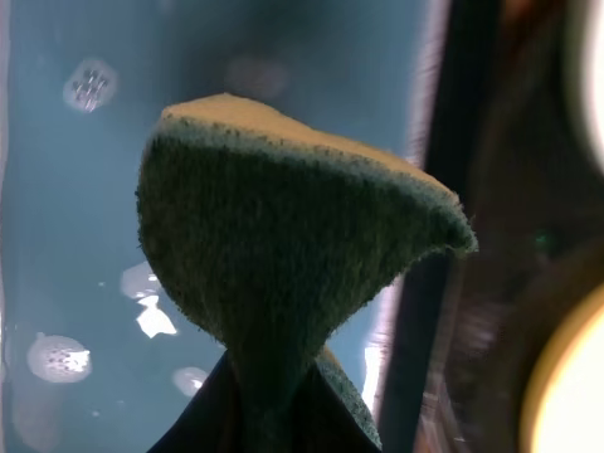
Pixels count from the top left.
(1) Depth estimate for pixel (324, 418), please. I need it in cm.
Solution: 6.3 centimetres.
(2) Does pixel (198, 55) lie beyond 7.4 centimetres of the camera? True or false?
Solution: True.
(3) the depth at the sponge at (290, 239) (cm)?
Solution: 7.4 centimetres.
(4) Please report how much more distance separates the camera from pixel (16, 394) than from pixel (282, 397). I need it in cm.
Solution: 9.6 centimetres.
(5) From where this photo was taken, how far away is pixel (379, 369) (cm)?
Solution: 19.9 centimetres.
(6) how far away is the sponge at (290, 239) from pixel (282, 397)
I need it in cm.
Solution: 3.0 centimetres.
